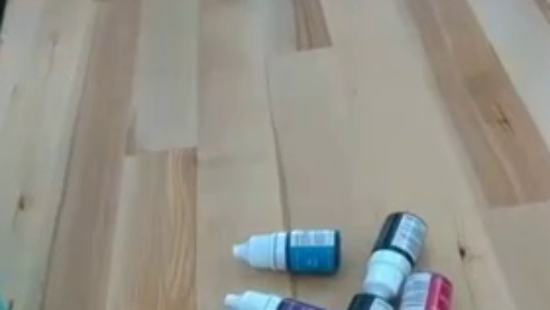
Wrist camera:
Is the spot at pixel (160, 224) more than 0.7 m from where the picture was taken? No.
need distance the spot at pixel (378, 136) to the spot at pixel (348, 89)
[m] 0.046 m.
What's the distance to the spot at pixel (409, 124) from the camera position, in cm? 36.6 cm.
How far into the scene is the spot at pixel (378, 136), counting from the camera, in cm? 36.2 cm.
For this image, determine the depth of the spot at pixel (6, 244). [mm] 325 mm.
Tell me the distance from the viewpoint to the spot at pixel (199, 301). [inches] 11.3 in.
